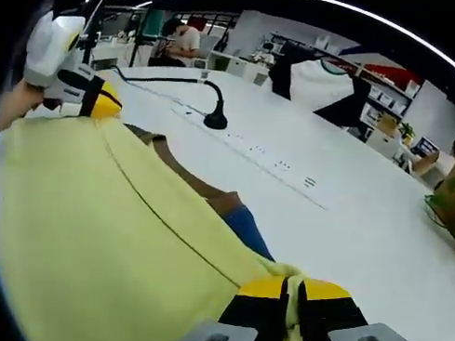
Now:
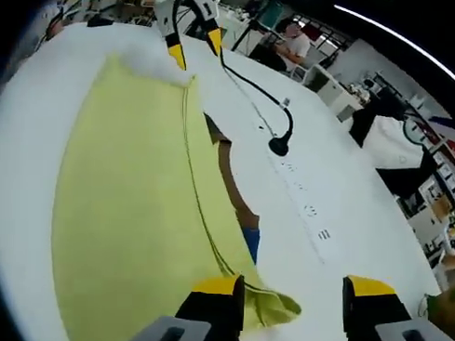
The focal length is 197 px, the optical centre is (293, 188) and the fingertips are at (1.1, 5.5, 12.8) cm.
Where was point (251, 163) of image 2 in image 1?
[195, 146]
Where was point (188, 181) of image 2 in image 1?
[137, 200]
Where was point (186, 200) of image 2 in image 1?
[144, 218]
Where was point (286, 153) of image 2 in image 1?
[226, 125]
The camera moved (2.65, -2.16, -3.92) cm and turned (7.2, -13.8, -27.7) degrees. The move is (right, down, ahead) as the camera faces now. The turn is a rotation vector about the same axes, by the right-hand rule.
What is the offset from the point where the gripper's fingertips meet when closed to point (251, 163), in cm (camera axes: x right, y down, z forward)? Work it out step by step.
In image 1: (195, 146)
Lens distortion: too large to triangulate
Estimated depth ≈ 27.5 cm
Right of the camera ≈ -5.9 cm
Down from the camera ≈ -3.7 cm
Offset = (right, down, depth) − fingertips = (-5.9, -3.7, 27.5) − (1.1, 5.5, 12.8) = (-7.0, -9.2, 14.7) cm
Between the fingers? no
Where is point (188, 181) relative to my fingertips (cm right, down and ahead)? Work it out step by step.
In image 1: (137, 200)
Lens distortion: too large to triangulate
Estimated depth ≈ 18.2 cm
Right of the camera ≈ -10.8 cm
Down from the camera ≈ -0.8 cm
Offset = (right, down, depth) − fingertips = (-10.8, -0.8, 18.2) − (1.1, 5.5, 12.8) = (-11.9, -6.3, 5.4) cm
Between the fingers? no
